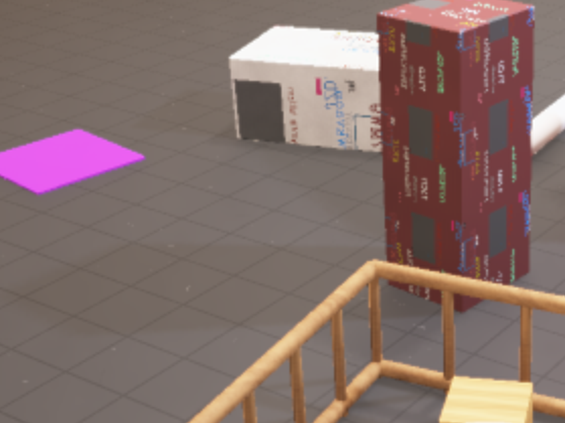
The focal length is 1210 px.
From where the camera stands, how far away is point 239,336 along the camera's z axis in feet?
2.683

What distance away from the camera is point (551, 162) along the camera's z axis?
1.055 m

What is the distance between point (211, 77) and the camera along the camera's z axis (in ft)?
4.350

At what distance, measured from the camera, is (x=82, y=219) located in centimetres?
101.0

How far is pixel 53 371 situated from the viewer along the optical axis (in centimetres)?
79.7

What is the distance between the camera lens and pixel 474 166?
2.583ft

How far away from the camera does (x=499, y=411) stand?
0.633 metres

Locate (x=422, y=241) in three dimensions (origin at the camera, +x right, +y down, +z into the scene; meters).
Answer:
(0.095, 0.020, 0.827)

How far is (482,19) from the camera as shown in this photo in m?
0.764
